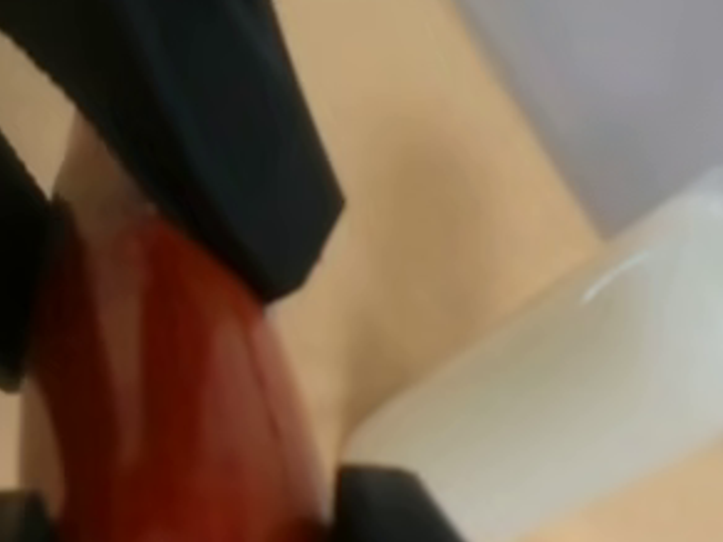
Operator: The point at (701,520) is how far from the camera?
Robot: 47.5cm.
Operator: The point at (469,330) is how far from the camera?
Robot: 43.7cm.
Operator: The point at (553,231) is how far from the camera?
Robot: 46.8cm.
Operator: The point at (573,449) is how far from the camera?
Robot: 31.1cm.
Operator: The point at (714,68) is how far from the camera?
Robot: 43.9cm.
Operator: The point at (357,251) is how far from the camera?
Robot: 43.3cm.
